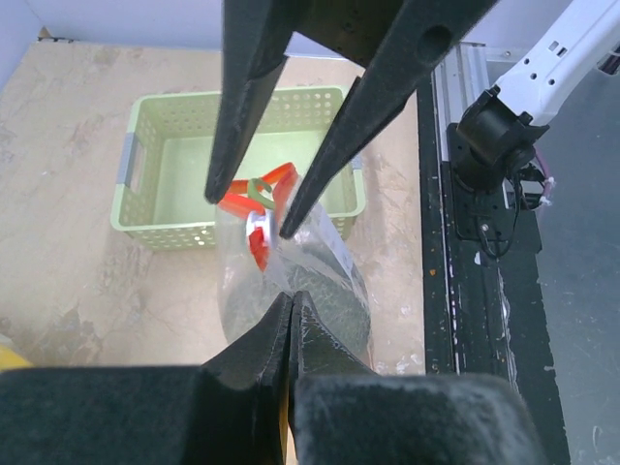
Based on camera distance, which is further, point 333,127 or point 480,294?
point 480,294

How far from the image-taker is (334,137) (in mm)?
115

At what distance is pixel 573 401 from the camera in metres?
0.41

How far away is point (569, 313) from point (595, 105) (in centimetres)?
37.2

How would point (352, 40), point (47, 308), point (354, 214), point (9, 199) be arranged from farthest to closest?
point (9, 199) → point (47, 308) → point (354, 214) → point (352, 40)

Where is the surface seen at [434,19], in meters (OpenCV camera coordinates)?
(0.029, -0.053, 0.092)

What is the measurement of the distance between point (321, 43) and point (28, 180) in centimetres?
58.9

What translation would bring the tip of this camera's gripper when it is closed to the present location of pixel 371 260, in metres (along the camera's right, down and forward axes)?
(0.083, 0.007, 0.350)

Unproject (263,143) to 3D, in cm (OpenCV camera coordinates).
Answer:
(-8.0, -14.1, 57.9)

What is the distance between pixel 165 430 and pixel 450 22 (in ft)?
0.33

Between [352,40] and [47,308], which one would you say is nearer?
[352,40]

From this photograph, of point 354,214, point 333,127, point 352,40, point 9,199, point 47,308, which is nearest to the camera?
point 333,127

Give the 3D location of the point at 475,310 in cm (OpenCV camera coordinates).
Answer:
(19.8, 9.2, 46.4)

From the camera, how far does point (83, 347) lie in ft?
1.47

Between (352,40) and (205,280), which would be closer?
(352,40)

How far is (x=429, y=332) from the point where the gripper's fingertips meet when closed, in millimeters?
355

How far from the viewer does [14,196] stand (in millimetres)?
541

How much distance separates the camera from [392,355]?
17.50 inches

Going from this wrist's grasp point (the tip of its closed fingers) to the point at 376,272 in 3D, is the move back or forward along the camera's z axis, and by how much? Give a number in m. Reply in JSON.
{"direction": "forward", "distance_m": 0.342}

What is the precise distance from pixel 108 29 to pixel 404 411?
0.89 meters

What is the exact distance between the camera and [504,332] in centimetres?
45.0

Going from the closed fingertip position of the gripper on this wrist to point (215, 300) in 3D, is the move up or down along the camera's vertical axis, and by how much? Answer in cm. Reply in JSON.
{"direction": "down", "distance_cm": 5.7}

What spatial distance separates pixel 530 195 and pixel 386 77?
20.13 inches

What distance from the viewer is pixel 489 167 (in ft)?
1.56

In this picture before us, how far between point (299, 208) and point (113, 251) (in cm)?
45.7

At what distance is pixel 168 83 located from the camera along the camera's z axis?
0.64 meters

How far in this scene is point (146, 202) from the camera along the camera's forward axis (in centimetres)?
50.5
